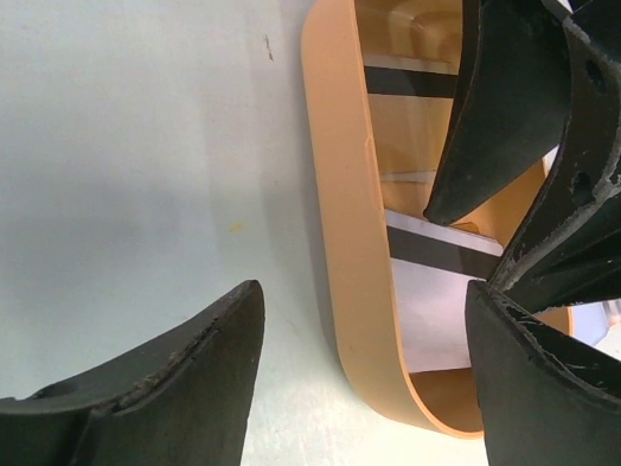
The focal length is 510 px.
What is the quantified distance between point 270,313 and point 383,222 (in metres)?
0.06

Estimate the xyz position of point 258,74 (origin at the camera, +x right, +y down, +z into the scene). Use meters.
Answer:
(-0.019, -0.062, 0.202)

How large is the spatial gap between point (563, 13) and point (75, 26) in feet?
0.52

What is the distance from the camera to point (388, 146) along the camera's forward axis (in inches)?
8.77

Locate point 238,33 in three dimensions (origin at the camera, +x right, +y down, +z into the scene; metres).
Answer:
(-0.027, -0.077, 0.201)

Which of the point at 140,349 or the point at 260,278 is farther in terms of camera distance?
the point at 260,278

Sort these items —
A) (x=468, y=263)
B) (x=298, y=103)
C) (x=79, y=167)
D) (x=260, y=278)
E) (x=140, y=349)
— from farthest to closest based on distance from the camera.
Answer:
(x=468, y=263)
(x=298, y=103)
(x=260, y=278)
(x=79, y=167)
(x=140, y=349)

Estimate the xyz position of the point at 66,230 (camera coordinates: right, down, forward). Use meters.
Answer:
(-0.071, -0.001, 0.160)

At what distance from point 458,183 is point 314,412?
104mm

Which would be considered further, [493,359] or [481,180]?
[481,180]

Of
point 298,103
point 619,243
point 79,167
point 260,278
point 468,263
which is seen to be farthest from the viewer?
point 468,263

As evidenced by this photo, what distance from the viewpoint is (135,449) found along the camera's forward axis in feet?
0.23

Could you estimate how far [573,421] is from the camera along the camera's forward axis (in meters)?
0.07

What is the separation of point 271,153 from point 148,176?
0.05 metres

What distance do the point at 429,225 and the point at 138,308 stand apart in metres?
0.12

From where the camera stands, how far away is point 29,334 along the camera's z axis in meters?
0.15

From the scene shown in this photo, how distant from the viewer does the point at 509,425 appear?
98mm

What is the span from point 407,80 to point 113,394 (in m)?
0.20

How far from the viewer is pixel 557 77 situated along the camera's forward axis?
0.551 feet

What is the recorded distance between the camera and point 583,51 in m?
0.09

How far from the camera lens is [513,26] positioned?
0.15 metres

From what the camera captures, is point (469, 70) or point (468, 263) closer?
point (469, 70)

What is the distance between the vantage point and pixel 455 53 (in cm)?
25.2
